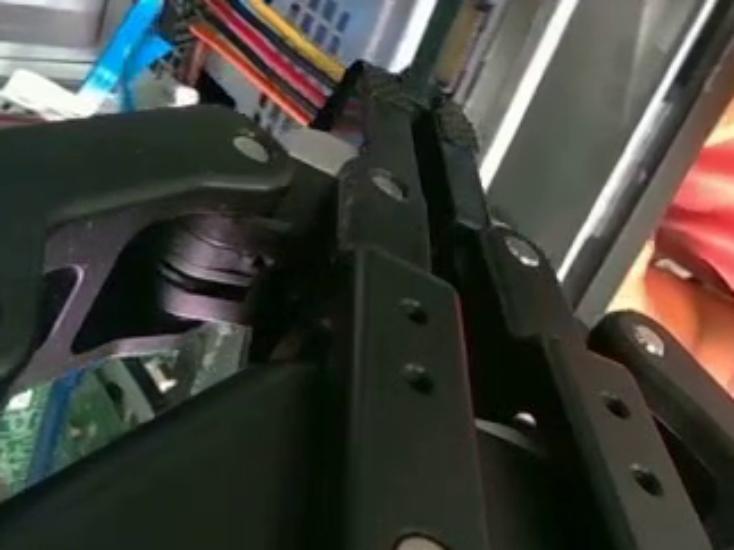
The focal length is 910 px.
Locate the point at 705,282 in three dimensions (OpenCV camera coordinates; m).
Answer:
(0.311, 0.006, 0.846)

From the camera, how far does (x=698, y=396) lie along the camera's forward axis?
4.42 inches

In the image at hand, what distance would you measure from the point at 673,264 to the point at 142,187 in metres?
0.813

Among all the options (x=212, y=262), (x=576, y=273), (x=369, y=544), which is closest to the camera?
(x=369, y=544)

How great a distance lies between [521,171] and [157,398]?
16.6 centimetres

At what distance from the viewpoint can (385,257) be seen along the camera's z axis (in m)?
0.099

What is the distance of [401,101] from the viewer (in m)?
0.153

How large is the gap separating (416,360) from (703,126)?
193 millimetres

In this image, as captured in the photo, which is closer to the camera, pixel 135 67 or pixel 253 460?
pixel 253 460

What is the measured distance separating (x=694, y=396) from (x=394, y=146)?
0.055 meters

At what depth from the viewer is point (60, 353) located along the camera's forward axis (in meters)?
0.097

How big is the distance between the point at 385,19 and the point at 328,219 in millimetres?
102

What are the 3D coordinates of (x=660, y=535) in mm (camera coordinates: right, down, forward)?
(25, 22, 80)

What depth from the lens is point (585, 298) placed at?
275 mm

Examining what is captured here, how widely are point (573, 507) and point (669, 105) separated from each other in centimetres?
18.3

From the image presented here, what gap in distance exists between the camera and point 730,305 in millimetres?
823

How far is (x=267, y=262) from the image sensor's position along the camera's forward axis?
11.4 centimetres

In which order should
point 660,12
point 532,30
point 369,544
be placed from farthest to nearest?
point 660,12
point 532,30
point 369,544

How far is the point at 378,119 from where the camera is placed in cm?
14.2

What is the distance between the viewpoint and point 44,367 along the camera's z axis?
3.75 inches

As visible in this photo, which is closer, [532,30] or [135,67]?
[532,30]

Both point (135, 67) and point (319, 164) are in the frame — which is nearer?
point (319, 164)

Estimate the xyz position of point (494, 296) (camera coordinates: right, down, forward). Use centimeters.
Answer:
(1.6, 0.3, 11.5)
